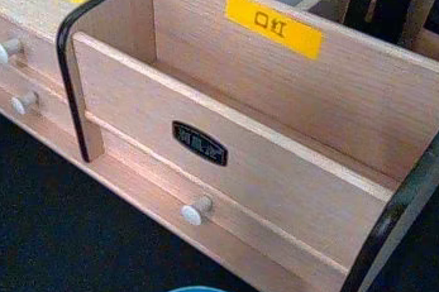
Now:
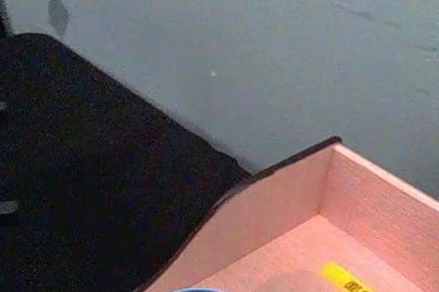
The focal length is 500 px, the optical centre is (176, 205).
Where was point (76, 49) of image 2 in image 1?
out of view
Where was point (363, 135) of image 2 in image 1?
out of view
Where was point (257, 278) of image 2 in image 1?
out of view
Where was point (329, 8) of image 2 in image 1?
out of view
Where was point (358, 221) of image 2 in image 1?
out of view
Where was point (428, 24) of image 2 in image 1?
out of view
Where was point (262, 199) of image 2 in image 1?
out of view
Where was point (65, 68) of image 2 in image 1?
out of view
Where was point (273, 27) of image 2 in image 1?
out of view
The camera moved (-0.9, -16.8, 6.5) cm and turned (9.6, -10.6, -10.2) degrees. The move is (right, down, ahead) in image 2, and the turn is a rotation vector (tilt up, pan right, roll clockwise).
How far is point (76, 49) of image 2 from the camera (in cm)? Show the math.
In image 1: out of view, so can't triangulate
Depth ≈ 71.7 cm
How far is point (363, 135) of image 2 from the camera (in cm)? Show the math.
In image 1: out of view, so can't triangulate
Depth ≈ 37.2 cm
